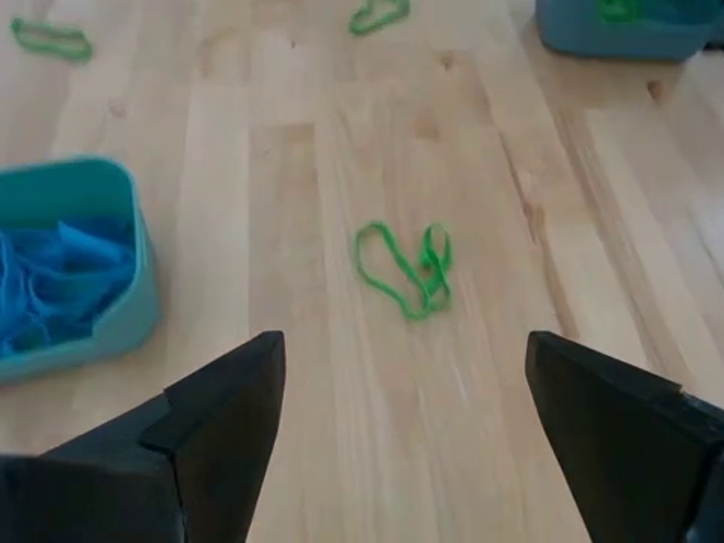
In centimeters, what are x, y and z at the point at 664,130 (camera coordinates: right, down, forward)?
(24.1, -11.2, 38.5)

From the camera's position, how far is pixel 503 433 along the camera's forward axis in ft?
0.859

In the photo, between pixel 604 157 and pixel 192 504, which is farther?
pixel 604 157

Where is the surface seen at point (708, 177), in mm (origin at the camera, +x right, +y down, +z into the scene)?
(260, -71, 362)

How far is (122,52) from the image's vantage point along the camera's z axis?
402 millimetres

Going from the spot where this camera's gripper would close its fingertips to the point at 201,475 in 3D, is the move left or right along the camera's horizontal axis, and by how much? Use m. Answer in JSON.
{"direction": "left", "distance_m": 0.032}

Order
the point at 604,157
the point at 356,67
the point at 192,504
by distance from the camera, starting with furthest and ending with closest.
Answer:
the point at 356,67
the point at 604,157
the point at 192,504

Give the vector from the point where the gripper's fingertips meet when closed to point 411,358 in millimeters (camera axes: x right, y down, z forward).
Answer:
(17, 30, 171)

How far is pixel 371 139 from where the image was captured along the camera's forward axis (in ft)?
1.199

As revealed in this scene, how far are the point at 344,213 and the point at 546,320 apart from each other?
14.6 cm

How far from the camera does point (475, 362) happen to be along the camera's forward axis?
11.06 inches

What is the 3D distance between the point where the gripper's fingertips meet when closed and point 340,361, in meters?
0.173

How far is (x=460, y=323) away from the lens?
0.293 m

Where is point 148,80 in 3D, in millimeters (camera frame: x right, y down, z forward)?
(-169, -151, 386)

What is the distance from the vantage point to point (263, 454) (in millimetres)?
90

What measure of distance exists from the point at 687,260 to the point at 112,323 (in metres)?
0.351

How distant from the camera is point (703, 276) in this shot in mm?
318

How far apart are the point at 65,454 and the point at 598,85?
1.501 ft

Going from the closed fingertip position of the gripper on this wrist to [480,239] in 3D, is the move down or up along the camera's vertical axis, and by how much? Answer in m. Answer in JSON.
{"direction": "up", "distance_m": 0.042}

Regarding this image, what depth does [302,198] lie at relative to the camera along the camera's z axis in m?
0.335

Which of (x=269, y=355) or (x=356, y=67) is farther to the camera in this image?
(x=356, y=67)

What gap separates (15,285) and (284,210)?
0.516 feet

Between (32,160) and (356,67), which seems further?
(356,67)

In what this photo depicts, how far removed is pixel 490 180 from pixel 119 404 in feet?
0.906

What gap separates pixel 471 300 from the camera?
0.989 ft

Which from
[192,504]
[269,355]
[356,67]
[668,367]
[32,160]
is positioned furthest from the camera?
[356,67]

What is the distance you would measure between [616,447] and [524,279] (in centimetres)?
24.5
